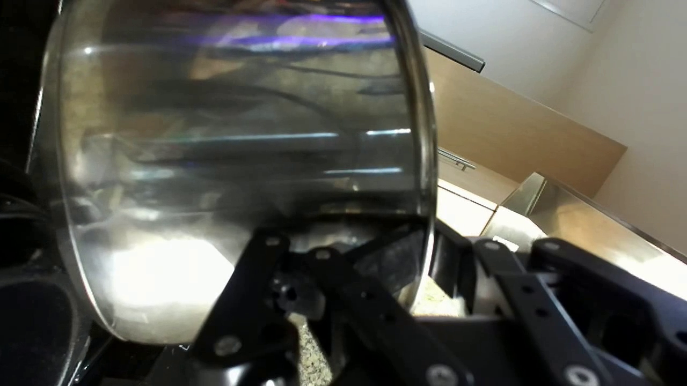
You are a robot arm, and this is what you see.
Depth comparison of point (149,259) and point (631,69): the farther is point (631,69).
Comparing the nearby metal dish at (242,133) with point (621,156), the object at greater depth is point (621,156).
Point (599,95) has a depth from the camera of 215 centimetres.
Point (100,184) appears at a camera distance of 13 centimetres.
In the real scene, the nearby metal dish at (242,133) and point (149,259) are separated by 6 centimetres, point to point.
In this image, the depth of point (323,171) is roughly 14 centimetres.
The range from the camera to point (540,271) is 12 centimetres.
